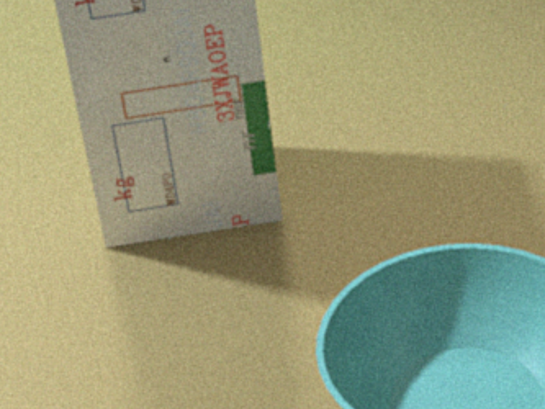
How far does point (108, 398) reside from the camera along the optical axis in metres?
0.863

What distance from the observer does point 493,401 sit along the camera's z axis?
0.832m

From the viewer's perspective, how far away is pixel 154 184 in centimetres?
92.5

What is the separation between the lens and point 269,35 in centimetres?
108.1

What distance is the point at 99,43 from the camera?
2.850 ft

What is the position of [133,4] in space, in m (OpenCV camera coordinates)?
(-0.064, -0.092, 0.858)

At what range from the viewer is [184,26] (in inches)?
34.21

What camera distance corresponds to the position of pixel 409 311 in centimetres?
85.9

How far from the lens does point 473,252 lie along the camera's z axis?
0.856 m

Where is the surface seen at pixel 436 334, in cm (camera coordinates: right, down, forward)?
(7.6, 6.0, 86.0)

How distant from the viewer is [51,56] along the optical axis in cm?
108.6
